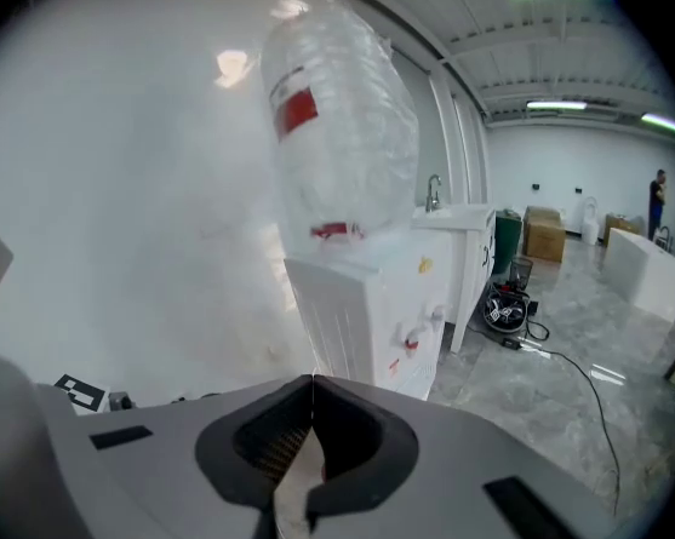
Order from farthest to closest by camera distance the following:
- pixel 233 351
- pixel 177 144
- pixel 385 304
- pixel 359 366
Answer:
pixel 233 351, pixel 177 144, pixel 359 366, pixel 385 304

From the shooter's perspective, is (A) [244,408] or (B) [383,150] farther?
(B) [383,150]

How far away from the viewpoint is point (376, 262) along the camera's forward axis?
0.878ft

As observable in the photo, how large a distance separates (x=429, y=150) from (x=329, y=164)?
6.263 ft

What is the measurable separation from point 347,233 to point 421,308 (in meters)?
0.19

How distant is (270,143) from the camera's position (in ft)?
1.92

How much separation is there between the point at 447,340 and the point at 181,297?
141.8 centimetres

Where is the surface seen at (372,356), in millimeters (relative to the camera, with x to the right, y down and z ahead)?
(59, 140, 276)

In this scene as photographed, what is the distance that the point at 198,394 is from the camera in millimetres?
512

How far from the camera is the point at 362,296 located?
0.794 feet

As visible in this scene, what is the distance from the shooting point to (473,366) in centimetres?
83.5

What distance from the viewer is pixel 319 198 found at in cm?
30.0

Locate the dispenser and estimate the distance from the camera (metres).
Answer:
[375, 300], 0.246 metres

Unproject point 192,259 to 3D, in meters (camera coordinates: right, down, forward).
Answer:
(-0.463, -0.039, 0.483)

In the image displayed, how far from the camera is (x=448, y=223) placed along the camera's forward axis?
32.36 inches

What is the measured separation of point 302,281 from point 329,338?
138 mm

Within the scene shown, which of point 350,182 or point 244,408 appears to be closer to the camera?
point 244,408

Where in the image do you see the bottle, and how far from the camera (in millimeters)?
(338, 119), 236 millimeters

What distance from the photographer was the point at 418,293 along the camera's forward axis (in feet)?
1.01
